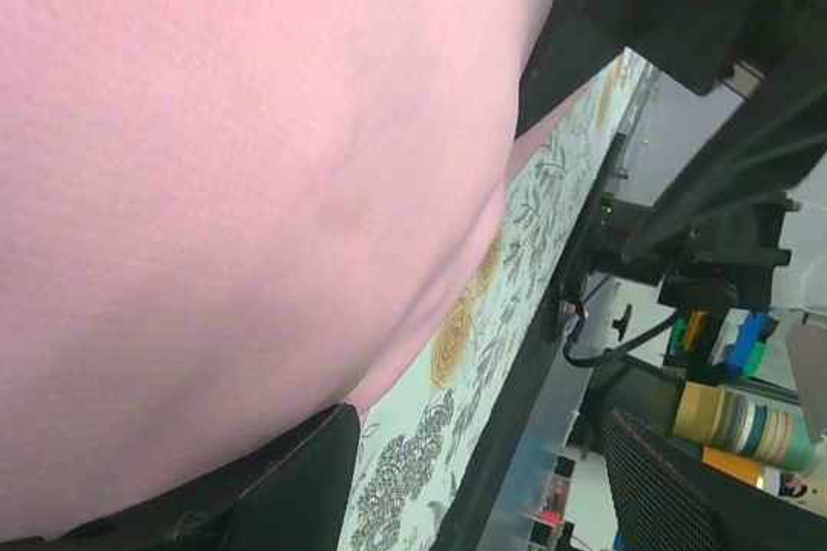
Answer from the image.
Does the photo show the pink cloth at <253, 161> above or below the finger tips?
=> In the photo, the pink cloth at <253, 161> is above the finger tips.
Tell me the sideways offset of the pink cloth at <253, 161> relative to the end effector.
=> 27 mm left, more or less.
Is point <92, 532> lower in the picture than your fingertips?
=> Yes.
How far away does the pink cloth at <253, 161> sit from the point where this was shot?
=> The depth is 77 mm.
